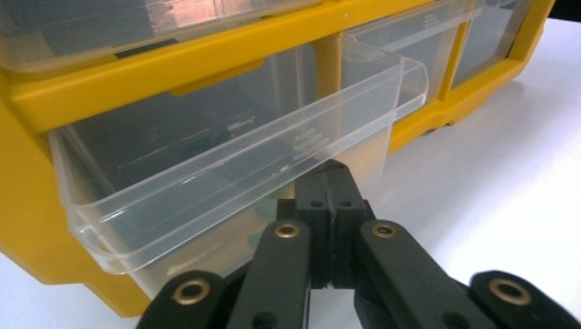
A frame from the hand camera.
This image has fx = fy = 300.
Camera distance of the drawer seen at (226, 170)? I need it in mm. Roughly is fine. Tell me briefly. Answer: About 70 millimetres.
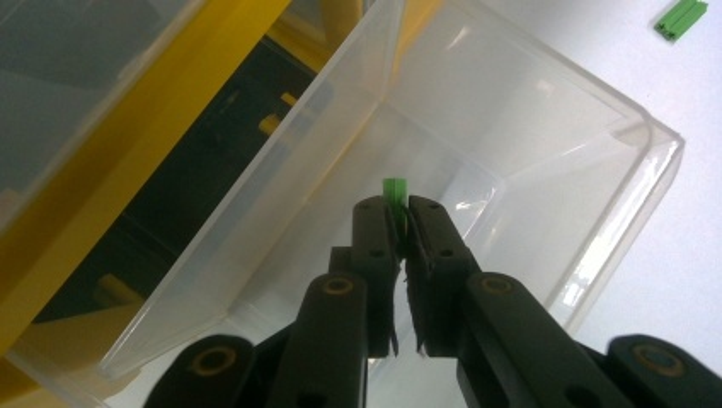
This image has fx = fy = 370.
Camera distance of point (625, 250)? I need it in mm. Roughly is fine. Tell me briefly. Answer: About 176 millimetres.
